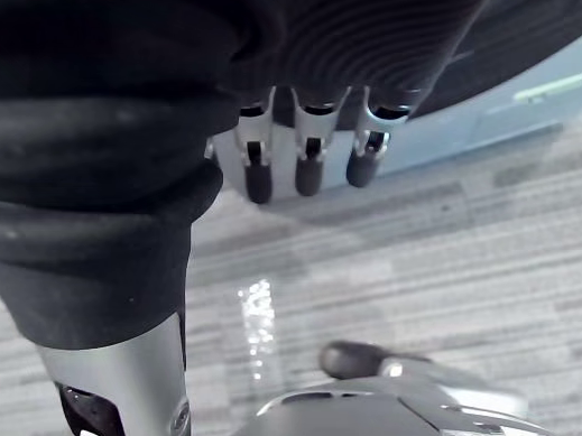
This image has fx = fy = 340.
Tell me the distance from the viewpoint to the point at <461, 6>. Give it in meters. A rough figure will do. 0.07
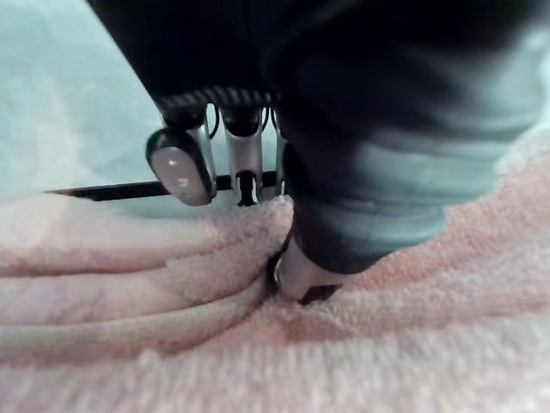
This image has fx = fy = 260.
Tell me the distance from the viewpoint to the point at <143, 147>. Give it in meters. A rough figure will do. 0.13
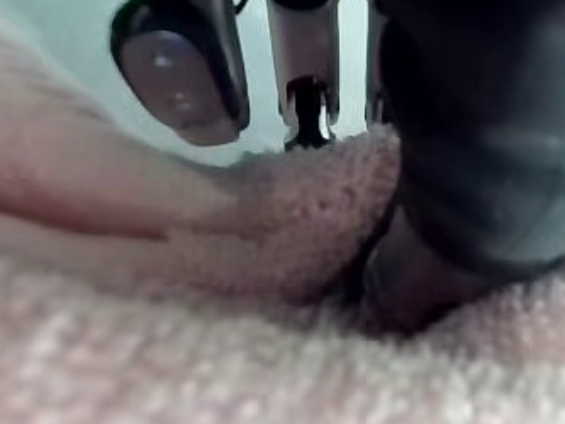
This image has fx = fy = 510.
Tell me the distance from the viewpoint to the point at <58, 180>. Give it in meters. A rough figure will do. 0.10
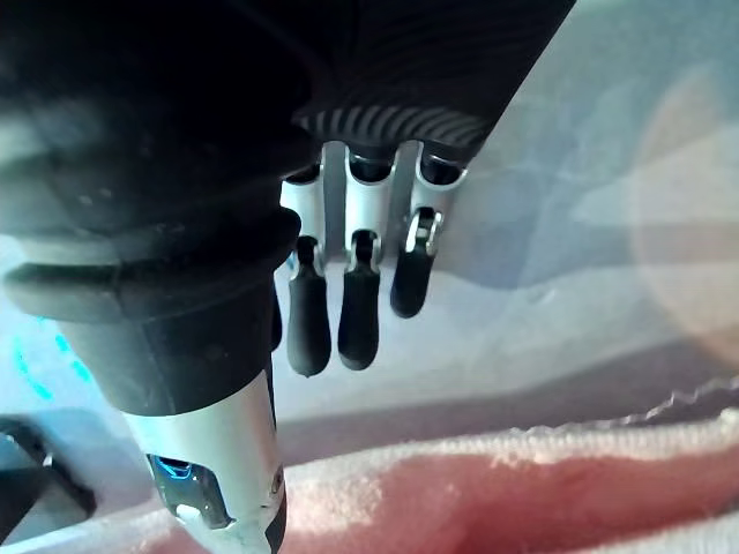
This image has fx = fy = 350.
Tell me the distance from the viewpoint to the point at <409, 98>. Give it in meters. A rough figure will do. 0.07
